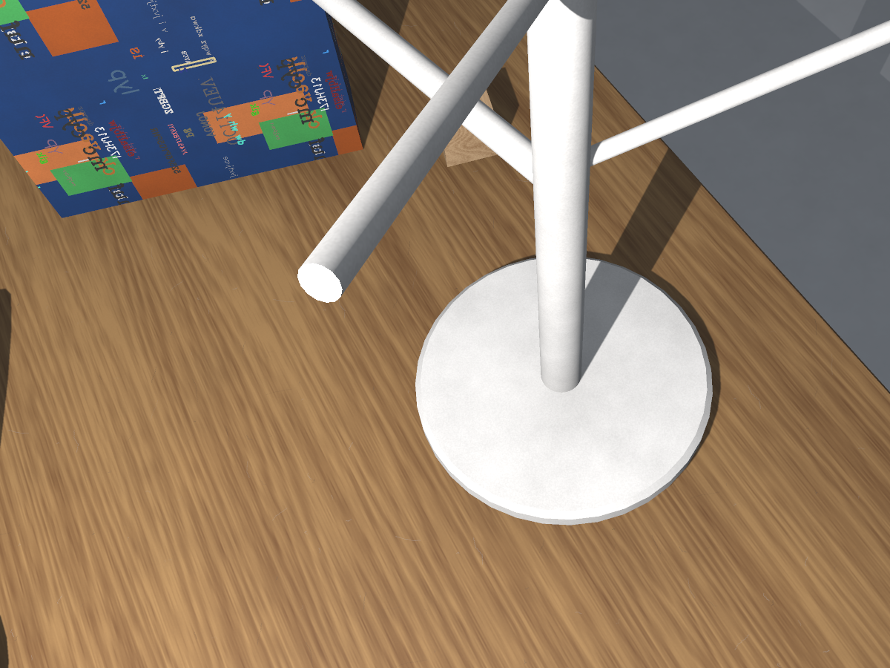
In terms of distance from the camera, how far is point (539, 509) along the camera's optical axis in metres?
0.423

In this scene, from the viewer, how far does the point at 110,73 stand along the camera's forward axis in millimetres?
475

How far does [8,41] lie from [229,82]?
108mm

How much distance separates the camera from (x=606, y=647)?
1.321 ft

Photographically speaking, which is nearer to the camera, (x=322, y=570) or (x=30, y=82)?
(x=322, y=570)

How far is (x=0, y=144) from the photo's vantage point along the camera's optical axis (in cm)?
59.7

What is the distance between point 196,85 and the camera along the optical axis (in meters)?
0.493

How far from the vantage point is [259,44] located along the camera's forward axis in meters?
0.478

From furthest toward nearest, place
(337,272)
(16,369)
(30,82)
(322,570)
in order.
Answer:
1. (16,369)
2. (30,82)
3. (322,570)
4. (337,272)

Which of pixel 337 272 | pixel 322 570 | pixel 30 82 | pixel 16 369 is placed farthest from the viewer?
pixel 16 369

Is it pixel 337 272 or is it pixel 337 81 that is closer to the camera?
pixel 337 272

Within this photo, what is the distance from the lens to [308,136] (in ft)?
1.776

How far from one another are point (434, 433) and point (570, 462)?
0.067m

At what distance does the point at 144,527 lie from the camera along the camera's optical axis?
17.88 inches

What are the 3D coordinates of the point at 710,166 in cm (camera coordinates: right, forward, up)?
(45.9, 159.0, 28.9)

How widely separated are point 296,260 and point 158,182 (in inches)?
4.02

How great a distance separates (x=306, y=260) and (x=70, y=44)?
37.2 cm

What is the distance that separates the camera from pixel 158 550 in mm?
447

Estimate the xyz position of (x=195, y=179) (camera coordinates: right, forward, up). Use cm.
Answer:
(-15.0, 55.4, 9.3)

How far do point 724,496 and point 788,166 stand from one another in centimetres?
128.2

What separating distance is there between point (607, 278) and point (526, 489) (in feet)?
0.403

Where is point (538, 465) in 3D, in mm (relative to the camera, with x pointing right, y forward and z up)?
(44, 433, -62)

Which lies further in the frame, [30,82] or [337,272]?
[30,82]
